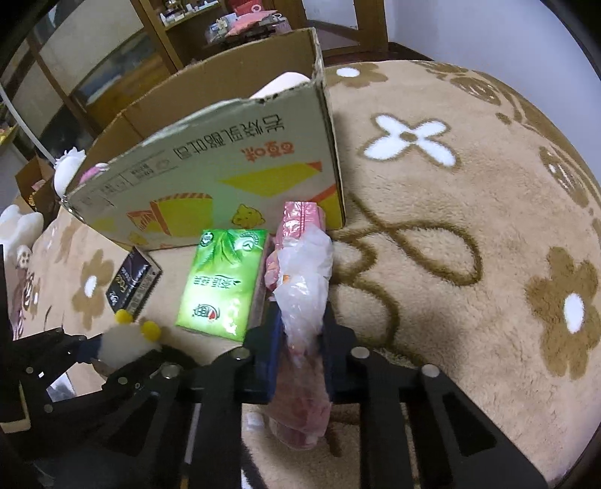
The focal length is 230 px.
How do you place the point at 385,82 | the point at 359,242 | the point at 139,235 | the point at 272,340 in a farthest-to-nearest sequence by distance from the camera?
1. the point at 385,82
2. the point at 139,235
3. the point at 359,242
4. the point at 272,340

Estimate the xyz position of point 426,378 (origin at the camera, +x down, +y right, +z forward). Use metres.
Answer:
(0.044, 0.043, 0.061)

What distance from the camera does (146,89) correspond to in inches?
34.41

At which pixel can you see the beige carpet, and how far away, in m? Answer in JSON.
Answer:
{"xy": [469, 233], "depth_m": 0.131}

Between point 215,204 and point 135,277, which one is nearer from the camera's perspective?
point 215,204

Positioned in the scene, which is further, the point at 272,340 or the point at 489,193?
the point at 489,193

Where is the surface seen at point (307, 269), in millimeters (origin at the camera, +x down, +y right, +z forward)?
(10, 4, 117)

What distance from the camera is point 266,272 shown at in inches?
5.19

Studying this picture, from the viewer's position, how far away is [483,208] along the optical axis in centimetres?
13.4

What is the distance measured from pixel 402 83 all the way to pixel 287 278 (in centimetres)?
30.0

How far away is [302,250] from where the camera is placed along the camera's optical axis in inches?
4.81

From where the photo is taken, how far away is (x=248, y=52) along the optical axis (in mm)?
149

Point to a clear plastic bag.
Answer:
(304, 278)

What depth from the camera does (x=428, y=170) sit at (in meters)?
0.160

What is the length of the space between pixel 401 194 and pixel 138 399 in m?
0.190

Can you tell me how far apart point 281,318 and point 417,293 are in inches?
3.31

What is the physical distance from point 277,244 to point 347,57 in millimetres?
1999

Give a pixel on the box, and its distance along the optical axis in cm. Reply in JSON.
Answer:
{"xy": [225, 165], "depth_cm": 10.7}

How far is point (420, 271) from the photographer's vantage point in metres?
0.132

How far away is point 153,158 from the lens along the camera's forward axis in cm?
9.6
